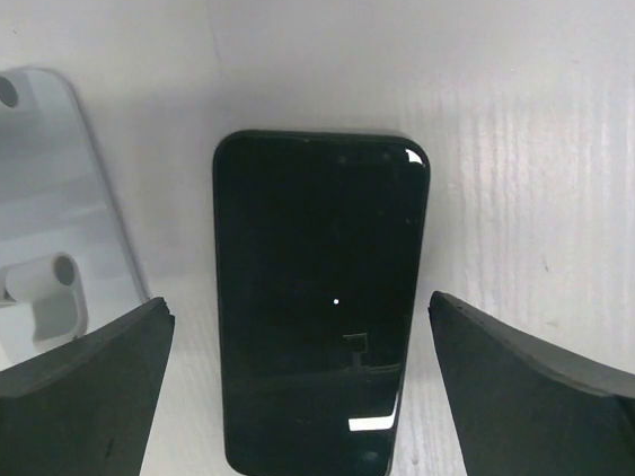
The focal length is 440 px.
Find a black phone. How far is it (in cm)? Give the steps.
Position in the image: (320, 313)
Endpoints: (218, 305), (413, 312)
Span in the image = sqrt((413 - 218)^2 + (312 - 305)^2) = 195 px
Physical span: about 7.2 cm
Distance = focal length * physical span / span in the image = 440 * 7.2 / 195 = 16.2 cm
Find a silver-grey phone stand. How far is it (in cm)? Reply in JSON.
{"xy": [23, 222], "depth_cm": 16.8}
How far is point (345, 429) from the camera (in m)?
0.178
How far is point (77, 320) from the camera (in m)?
0.131
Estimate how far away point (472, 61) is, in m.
0.136
